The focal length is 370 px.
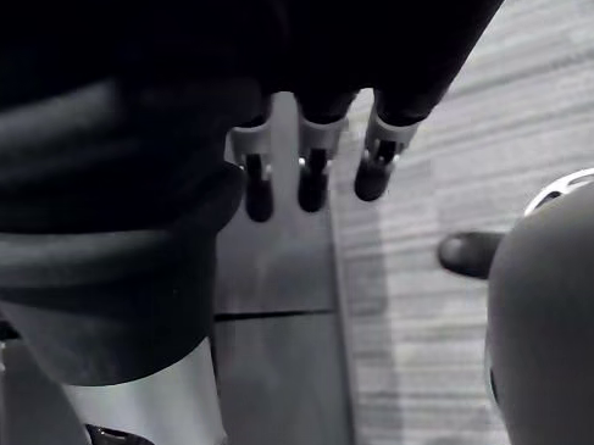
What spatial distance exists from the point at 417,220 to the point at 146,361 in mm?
555

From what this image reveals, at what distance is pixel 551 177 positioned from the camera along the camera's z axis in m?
0.506

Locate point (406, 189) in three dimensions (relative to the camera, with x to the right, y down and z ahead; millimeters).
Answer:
(172, -51, 590)

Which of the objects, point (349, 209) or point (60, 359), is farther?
point (349, 209)

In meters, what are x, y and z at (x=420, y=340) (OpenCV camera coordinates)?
(0.187, 0.180, 0.546)

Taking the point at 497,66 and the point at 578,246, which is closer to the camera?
the point at 578,246

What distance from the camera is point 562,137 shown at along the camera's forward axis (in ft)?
1.662

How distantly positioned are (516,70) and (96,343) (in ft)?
2.082

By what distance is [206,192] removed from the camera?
2.39 inches

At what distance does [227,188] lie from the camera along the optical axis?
2.54 inches

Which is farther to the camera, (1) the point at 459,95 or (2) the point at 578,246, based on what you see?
(1) the point at 459,95

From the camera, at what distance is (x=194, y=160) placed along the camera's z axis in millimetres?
55

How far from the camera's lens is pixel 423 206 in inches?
22.60

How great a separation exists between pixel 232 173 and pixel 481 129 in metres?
0.572

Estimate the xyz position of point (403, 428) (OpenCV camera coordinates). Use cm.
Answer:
(16.3, 31.7, 53.8)

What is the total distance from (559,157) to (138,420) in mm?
593

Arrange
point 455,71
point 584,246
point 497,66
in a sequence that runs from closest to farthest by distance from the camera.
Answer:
point 455,71 → point 584,246 → point 497,66

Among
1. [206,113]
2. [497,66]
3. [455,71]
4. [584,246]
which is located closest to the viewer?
[206,113]

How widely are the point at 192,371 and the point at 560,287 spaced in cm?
12.4

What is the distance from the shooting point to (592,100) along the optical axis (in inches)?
19.61

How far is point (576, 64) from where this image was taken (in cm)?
51.1

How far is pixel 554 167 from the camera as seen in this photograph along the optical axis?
50.6cm

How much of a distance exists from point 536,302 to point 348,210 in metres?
0.503
